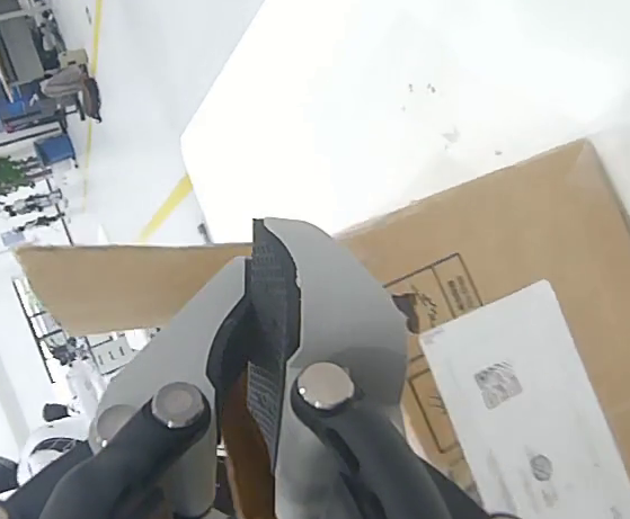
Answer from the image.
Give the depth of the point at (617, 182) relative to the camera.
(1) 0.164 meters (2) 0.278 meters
(2) 0.278 meters
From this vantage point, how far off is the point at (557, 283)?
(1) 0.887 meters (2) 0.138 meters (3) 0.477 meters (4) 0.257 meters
(4) 0.257 meters
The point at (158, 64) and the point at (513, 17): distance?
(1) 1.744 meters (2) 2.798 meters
(2) 2.798 meters
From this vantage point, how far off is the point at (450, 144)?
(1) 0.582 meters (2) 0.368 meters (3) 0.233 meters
(2) 0.368 meters
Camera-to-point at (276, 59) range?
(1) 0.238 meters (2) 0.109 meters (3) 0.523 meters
(3) 0.523 meters
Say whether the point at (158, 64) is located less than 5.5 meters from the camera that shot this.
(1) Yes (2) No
(1) Yes
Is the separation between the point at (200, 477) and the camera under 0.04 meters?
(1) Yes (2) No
(2) No
